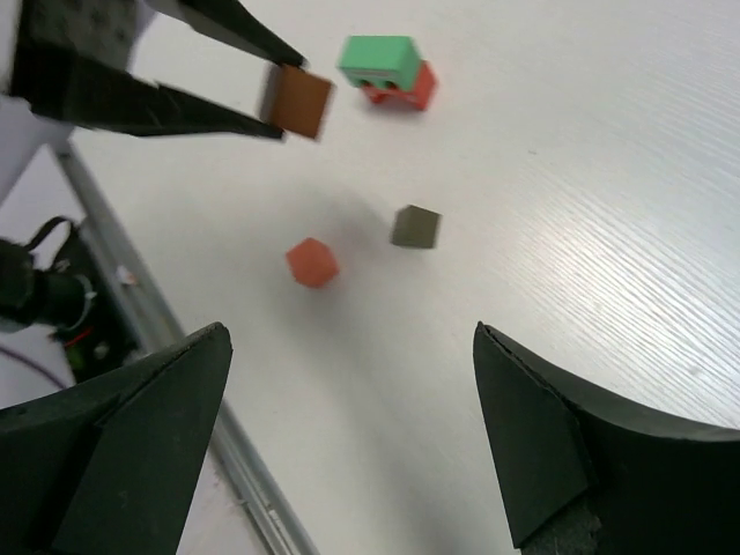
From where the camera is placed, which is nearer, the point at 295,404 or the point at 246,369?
the point at 295,404

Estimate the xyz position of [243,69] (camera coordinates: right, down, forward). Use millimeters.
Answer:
(-146, -246, 517)

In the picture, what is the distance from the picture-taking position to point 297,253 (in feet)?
1.27

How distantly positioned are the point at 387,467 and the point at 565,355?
15.5cm

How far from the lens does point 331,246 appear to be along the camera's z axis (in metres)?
0.41

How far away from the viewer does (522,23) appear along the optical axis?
0.37 metres

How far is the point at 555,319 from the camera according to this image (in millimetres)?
313

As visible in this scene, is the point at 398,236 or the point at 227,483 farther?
the point at 227,483

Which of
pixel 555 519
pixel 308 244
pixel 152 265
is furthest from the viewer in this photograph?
pixel 152 265

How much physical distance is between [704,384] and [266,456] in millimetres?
330

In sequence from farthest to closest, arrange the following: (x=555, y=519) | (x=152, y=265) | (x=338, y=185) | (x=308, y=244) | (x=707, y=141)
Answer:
(x=152, y=265)
(x=338, y=185)
(x=308, y=244)
(x=707, y=141)
(x=555, y=519)

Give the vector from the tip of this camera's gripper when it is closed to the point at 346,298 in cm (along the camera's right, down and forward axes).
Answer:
(-1.4, -0.4, 24.2)

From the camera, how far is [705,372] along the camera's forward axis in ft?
0.88

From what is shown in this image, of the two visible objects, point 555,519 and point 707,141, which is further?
point 707,141

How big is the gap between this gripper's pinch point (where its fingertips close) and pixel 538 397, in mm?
69

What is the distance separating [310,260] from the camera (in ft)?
1.25

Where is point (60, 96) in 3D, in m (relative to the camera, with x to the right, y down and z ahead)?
(-0.097, -0.059, 0.140)

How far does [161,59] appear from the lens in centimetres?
59.8

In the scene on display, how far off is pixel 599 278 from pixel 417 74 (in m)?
0.21

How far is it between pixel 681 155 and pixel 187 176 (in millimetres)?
476

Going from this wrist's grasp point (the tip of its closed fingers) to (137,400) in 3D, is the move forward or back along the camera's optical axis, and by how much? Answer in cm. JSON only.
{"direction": "back", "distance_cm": 6.0}

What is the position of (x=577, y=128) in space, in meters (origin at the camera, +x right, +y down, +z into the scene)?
(0.154, -0.116, 0.334)

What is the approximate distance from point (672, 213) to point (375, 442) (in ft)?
0.87

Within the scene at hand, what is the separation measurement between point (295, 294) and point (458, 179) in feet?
0.58

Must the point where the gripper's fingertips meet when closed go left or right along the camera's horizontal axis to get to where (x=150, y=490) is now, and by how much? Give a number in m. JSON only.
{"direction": "left", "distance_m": 0.041}

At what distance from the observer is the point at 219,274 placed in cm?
46.6

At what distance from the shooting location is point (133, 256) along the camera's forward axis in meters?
0.54
